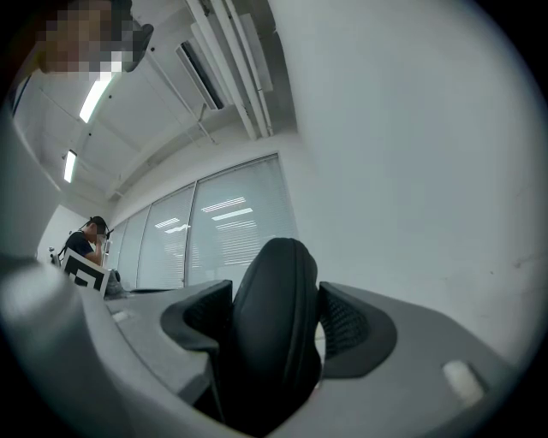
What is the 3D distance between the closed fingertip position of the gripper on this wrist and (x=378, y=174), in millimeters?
381

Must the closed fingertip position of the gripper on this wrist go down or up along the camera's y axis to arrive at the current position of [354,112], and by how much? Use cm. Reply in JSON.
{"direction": "up", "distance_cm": 37.2}

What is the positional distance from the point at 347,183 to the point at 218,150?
1694 millimetres

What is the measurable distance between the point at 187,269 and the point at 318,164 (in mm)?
1440

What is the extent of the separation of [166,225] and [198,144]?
4.706 ft

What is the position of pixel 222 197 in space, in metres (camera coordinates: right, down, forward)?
(-0.542, -0.220, 1.255)

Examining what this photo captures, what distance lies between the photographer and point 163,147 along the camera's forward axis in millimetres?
1776

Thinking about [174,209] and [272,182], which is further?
[174,209]

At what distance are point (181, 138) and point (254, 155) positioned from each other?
1.62m

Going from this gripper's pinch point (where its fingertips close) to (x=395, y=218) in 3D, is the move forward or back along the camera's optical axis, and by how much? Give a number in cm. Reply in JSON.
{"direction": "forward", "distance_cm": 15.1}

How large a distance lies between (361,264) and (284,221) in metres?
0.60

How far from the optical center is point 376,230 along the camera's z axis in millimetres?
355

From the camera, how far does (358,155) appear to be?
360 mm

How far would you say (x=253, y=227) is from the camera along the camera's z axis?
1.03 meters

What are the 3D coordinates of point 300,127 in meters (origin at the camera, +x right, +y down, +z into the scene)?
(0.249, -0.927, 1.134)

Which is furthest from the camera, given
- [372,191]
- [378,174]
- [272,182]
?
[272,182]

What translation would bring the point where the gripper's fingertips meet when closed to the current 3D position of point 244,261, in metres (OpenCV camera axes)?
(-0.229, 0.273, 0.840)

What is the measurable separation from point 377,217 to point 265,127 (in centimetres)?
152.5

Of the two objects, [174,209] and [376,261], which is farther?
[174,209]

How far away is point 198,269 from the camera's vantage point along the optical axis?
3.319 ft

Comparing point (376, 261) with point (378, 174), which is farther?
point (376, 261)

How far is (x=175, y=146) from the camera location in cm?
184.4

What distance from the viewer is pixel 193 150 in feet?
5.80

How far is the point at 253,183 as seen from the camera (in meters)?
1.21

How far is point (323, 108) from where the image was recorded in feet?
1.58

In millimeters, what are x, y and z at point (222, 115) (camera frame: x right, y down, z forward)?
(-824, -1611, 1607)

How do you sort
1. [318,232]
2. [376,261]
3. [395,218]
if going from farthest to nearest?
[318,232], [376,261], [395,218]
